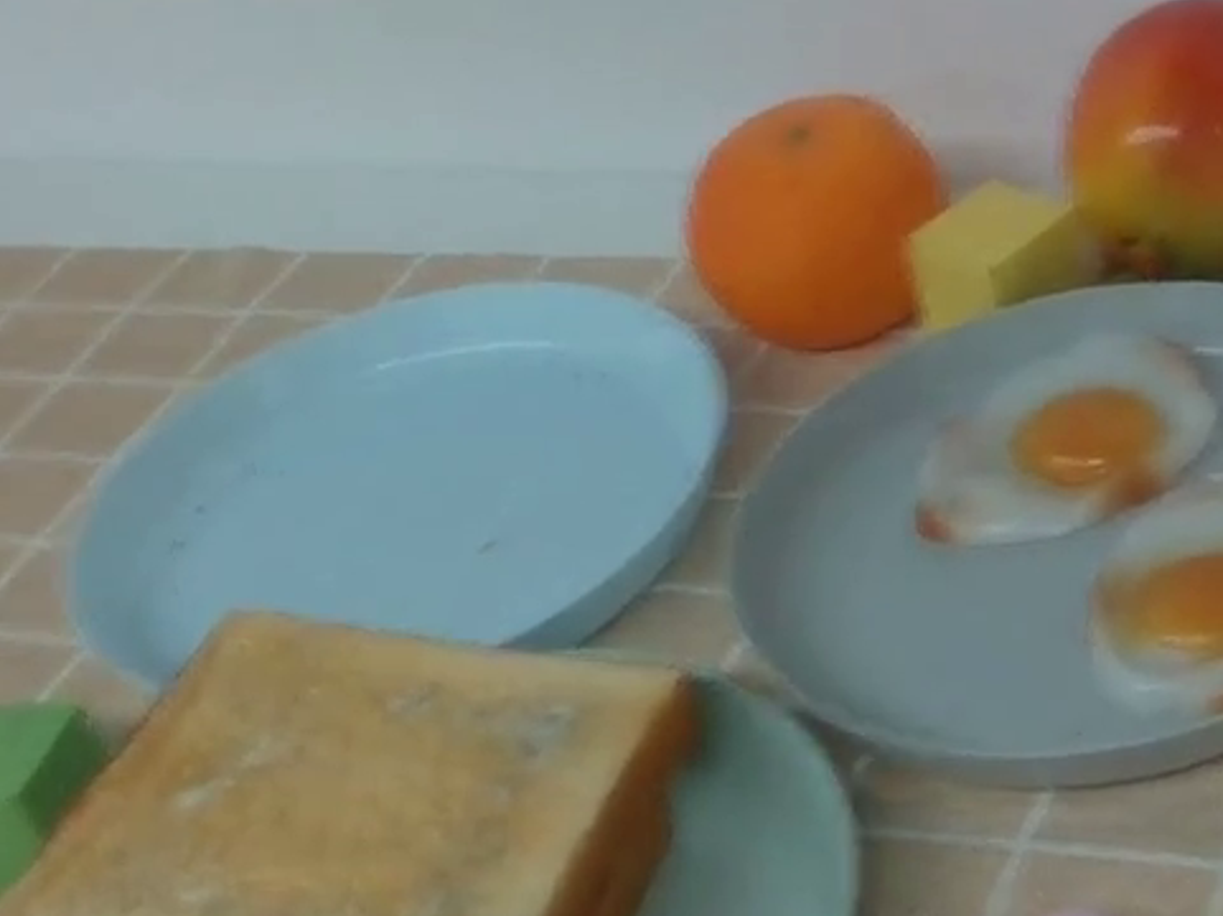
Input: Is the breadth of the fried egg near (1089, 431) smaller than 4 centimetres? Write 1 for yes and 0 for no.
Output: 0
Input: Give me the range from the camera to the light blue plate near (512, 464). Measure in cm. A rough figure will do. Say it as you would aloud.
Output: sixty-seven centimetres
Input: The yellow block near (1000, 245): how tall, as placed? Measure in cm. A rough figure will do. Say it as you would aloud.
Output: three centimetres
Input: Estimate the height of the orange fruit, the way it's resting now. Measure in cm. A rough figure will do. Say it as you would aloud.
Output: six centimetres
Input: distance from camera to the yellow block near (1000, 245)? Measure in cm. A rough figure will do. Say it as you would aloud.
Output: sixty-four centimetres
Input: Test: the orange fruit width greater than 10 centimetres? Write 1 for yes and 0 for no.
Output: 0
